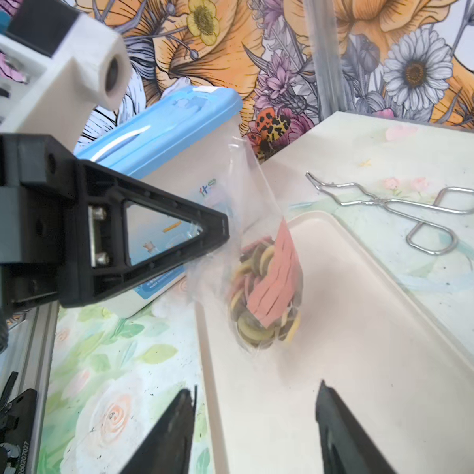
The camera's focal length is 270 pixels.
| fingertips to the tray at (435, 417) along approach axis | 6.4 cm |
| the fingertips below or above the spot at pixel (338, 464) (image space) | above |
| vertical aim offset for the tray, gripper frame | down 10.8 cm |
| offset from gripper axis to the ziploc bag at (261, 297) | right 0.3 cm and down 3.1 cm |
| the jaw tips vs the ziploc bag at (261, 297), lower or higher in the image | lower |
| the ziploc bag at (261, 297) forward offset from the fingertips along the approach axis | 9.8 cm |
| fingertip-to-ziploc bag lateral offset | right 0.3 cm |
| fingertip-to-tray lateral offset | right 13.4 cm |
